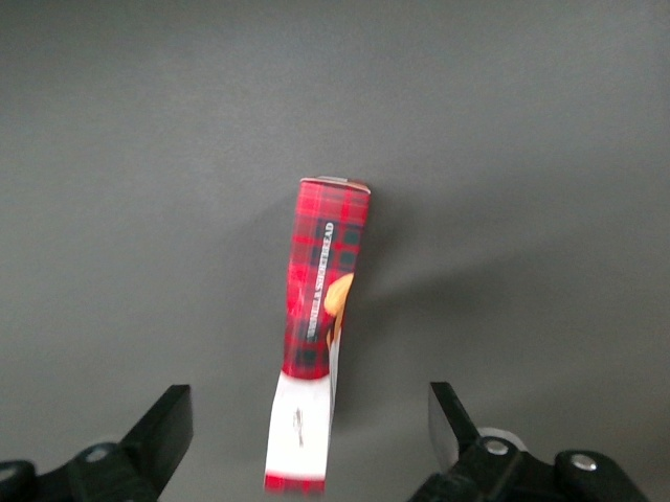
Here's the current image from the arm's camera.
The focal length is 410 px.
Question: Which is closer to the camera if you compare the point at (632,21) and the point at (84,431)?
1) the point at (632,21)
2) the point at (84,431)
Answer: 1)

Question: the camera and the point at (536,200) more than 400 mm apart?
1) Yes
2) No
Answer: 2)

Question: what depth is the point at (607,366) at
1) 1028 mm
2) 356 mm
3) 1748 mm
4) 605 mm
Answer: 2)

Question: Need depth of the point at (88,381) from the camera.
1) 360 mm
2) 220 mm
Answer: 1)

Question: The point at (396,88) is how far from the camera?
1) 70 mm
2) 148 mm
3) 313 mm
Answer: 3)

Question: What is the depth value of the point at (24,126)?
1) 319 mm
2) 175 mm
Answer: 1)

